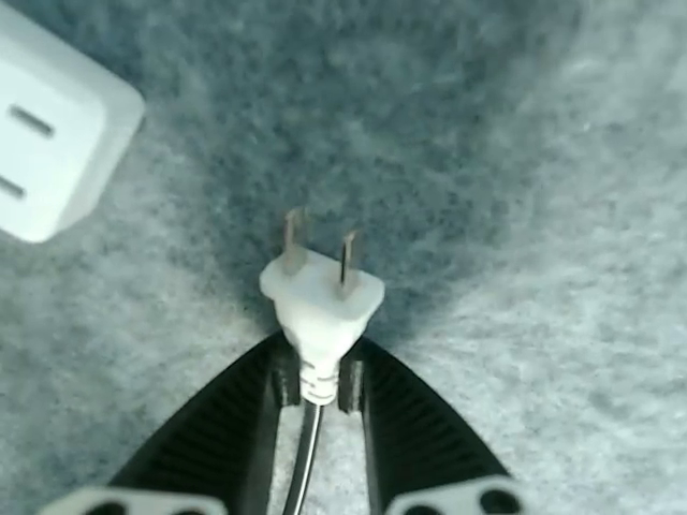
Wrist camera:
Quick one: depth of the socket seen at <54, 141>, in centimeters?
8.5 centimeters
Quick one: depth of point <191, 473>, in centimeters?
8.3 centimeters
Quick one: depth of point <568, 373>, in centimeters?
11.9 centimeters
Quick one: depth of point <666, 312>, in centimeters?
10.8 centimeters
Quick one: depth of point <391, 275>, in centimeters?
11.0 centimeters
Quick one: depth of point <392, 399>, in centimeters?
10.3 centimeters
